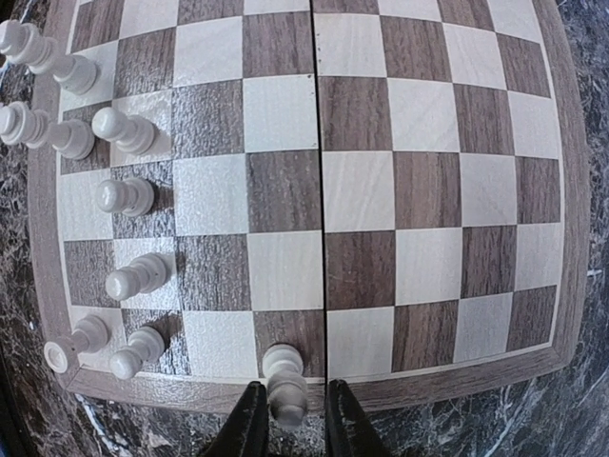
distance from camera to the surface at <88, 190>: 123 mm
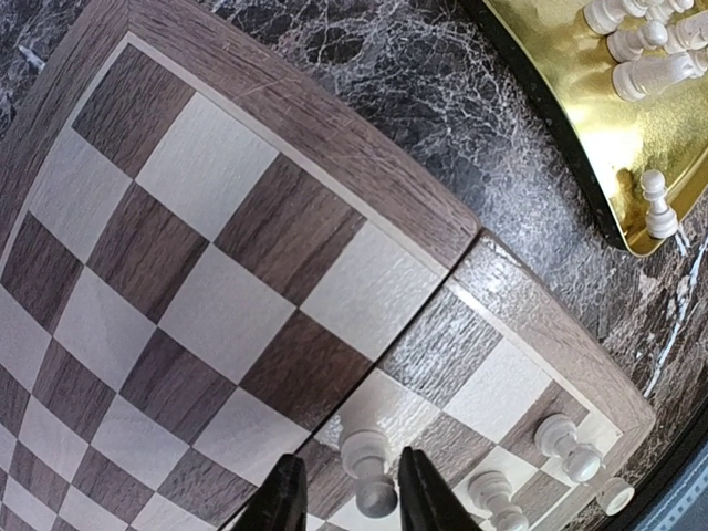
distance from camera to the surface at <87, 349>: 101 mm
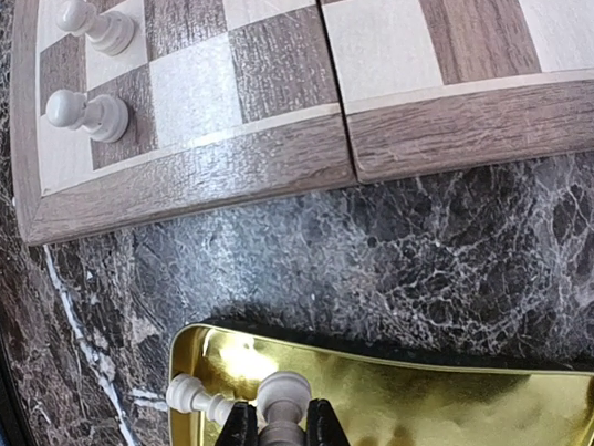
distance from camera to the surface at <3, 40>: 167 mm
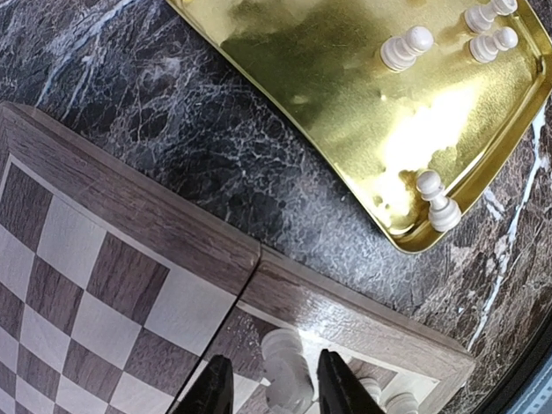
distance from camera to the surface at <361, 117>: 127 mm
